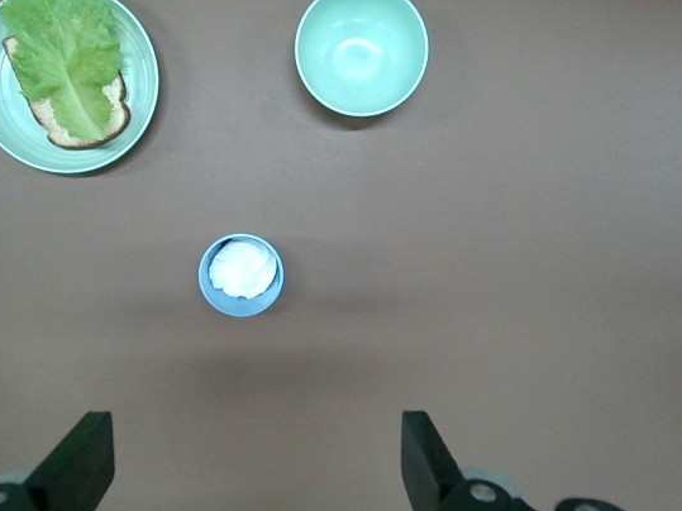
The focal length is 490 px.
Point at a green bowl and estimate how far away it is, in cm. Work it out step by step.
Pixel: (359, 44)
Endpoints: (295, 48), (428, 48)
Size in pixels = 428 - 295 = 133 px
Physical size ~ 13.5 cm
Distance from the camera = focal length * physical size / size in pixels = 490 * 13.5 / 133 = 49.7 cm
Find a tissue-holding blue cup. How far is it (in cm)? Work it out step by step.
Pixel: (233, 306)
Endpoints: (199, 275), (284, 275)
Size in pixels = 284 - 199 = 85 px
Physical size ~ 9.2 cm
Distance from the camera = focal length * physical size / size in pixels = 490 * 9.2 / 85 = 53.0 cm
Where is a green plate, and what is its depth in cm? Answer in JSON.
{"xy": [0, 105], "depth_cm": 52.7}
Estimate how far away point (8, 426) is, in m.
0.571
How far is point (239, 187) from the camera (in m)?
0.553
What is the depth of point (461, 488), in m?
0.108
